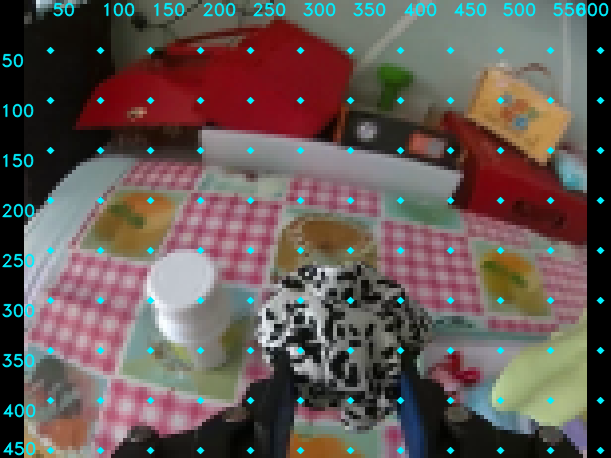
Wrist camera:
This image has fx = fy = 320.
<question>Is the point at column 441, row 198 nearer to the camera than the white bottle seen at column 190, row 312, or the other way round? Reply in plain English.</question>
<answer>The white bottle seen at column 190, row 312 is closer to the camera.</answer>
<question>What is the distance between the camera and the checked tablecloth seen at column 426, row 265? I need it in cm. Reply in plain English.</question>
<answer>35.6 cm, roughly.</answer>
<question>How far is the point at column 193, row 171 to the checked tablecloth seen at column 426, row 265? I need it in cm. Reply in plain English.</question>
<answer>They're about 33.8 cm apart.</answer>
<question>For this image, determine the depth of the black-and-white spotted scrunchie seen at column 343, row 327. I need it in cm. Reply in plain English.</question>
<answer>It's about 9.9 cm away.</answer>
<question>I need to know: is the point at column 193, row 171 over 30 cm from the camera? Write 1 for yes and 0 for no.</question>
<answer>1</answer>
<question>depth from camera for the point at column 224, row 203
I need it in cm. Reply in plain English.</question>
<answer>The camera is 39.5 cm from the point at column 224, row 203.</answer>
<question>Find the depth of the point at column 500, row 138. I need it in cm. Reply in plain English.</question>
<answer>Roughly 56.5 cm from the viewpoint.</answer>
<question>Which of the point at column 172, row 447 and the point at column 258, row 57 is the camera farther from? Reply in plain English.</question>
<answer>The farther one is the point at column 258, row 57.</answer>
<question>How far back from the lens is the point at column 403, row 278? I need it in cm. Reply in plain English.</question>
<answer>Looks like 34.0 cm.</answer>
